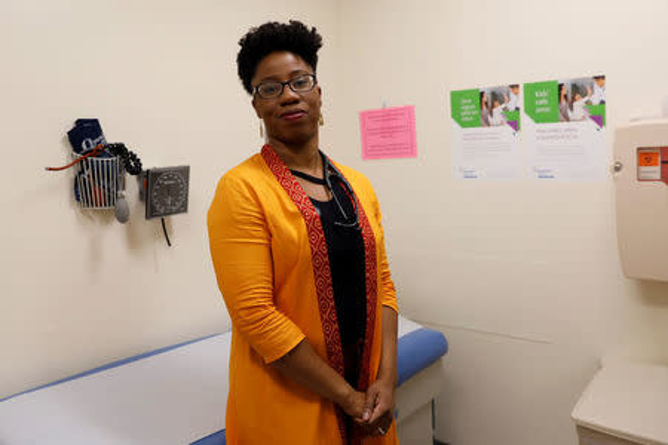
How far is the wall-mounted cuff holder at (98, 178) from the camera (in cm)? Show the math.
Endpoints: (102, 154), (102, 209)
True size ≈ 15.3 cm
Size in the image = 209 - 154 = 55 px
Focal length ≈ 530 px
Depth = focal length · true size / size in the image = 530 · 15.3 / 55 = 147.4 cm
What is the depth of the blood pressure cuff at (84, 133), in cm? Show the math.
Endpoints: (68, 140), (102, 127)
True size ≈ 10.1 cm
Size in the image = √((102 - 68)² + (140 - 127)²) = 36 px
Depth = focal length · true size / size in the image = 530 · 10.1 / 36 = 148.7 cm
